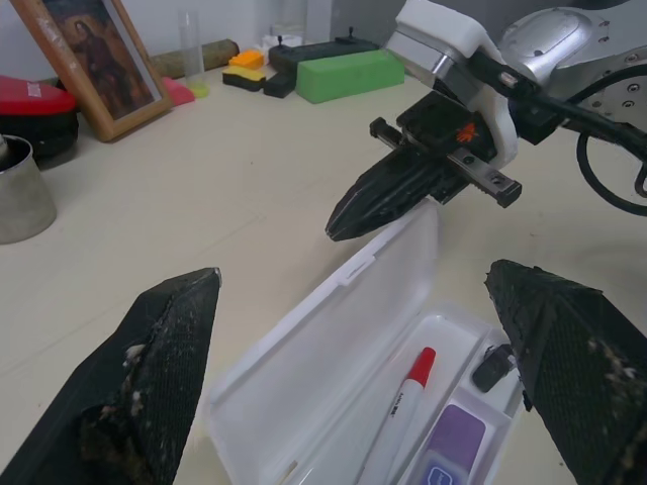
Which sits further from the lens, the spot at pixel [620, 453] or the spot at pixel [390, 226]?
the spot at pixel [390, 226]

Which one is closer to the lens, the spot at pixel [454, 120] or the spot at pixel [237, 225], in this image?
the spot at pixel [454, 120]

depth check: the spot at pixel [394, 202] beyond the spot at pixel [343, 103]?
no

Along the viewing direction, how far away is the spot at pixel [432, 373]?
278 mm

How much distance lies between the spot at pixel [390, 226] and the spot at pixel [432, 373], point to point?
115 mm

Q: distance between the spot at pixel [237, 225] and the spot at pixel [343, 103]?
343 mm

